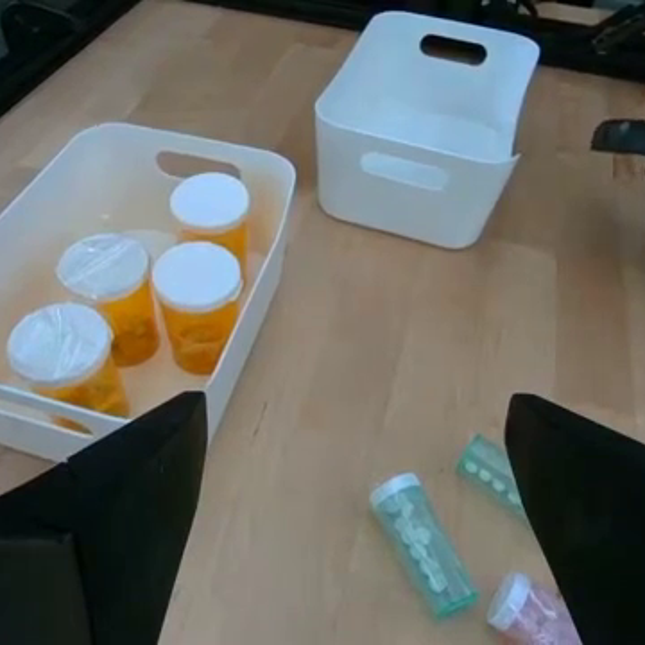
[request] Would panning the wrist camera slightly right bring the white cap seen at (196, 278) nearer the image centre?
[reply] no
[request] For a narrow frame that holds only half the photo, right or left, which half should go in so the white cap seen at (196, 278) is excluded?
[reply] right
